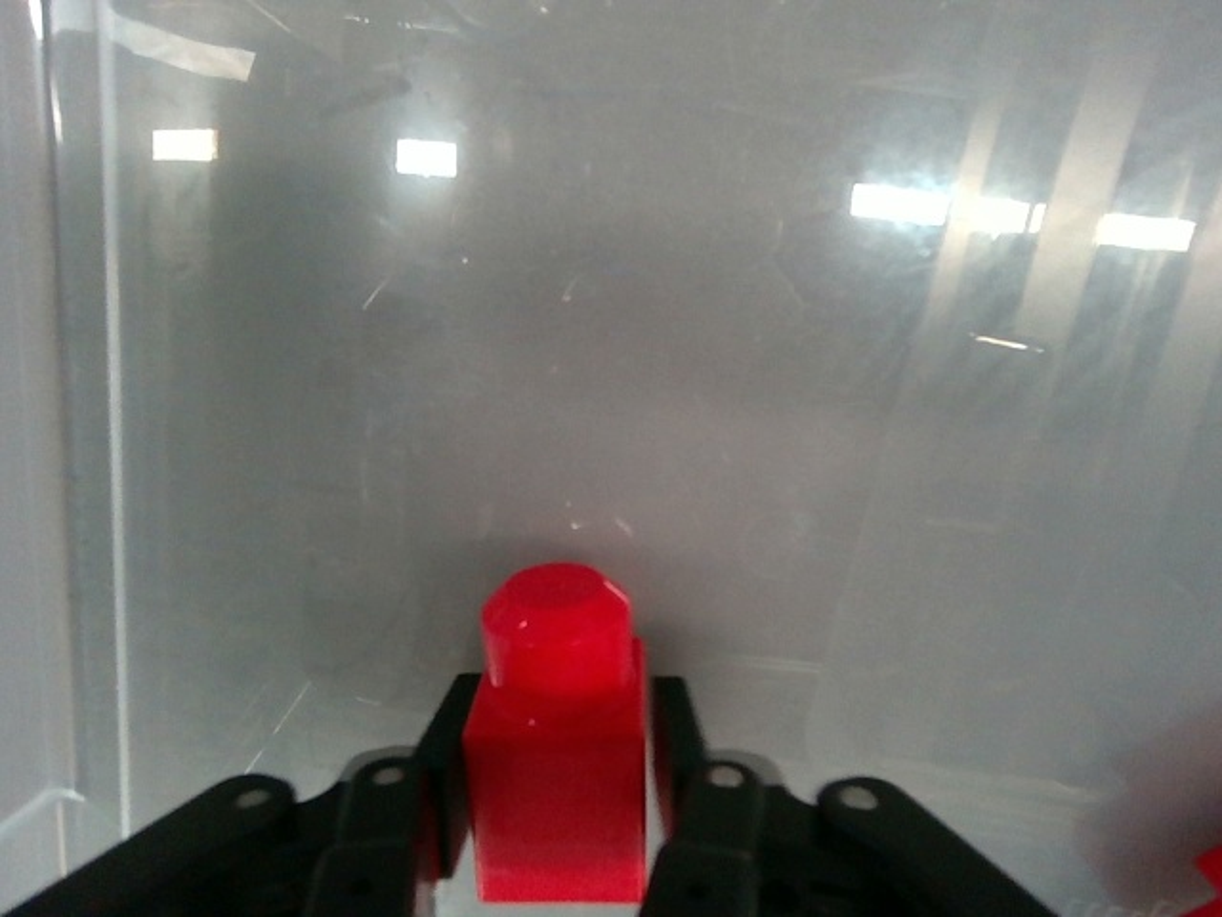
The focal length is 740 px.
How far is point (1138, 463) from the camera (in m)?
0.14
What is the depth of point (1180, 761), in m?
0.15
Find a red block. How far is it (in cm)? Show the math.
Pixel: (556, 765)
Edges: (463, 733), (646, 733)
Span in pixels = 646 - 463 = 183 px
Real span ≈ 3.1 cm
Depth = focal length · real span / span in pixels = 740 · 3.1 / 183 = 12.5 cm
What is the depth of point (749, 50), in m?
0.12
